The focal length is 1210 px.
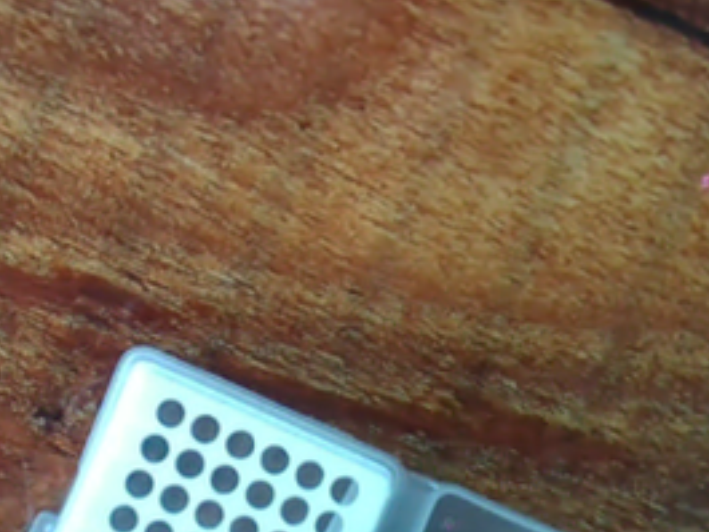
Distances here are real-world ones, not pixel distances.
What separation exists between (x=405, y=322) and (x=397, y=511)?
0.075 meters

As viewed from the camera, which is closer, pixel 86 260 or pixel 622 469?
pixel 86 260

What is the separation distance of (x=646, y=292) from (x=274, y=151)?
0.129 m

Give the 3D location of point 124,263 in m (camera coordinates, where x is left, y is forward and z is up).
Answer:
(0.073, 0.380, 0.001)

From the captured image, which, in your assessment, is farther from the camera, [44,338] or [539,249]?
[539,249]

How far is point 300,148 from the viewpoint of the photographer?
1.287 feet

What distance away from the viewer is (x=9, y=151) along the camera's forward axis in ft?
1.231

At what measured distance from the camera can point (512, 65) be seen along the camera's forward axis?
0.406 metres

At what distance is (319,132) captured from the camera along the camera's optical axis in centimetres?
39.4

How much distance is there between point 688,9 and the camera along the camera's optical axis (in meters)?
0.418

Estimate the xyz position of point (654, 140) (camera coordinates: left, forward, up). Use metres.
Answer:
(-0.095, 0.414, 0.040)

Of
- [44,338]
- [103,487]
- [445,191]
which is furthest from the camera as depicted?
[445,191]

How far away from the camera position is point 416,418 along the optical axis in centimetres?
39.5

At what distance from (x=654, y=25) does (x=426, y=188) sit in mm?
91

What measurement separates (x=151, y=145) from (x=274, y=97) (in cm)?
4.3

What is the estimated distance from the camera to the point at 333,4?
15.61 inches

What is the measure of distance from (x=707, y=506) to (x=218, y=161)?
7.65 inches

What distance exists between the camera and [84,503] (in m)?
0.321

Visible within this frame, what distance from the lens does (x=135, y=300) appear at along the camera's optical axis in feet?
1.248

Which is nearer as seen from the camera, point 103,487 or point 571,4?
point 103,487

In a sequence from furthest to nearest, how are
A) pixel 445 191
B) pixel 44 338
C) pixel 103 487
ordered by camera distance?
pixel 445 191 > pixel 44 338 > pixel 103 487

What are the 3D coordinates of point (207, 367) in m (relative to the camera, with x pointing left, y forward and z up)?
(0.047, 0.383, -0.032)

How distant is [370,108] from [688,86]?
0.104 metres
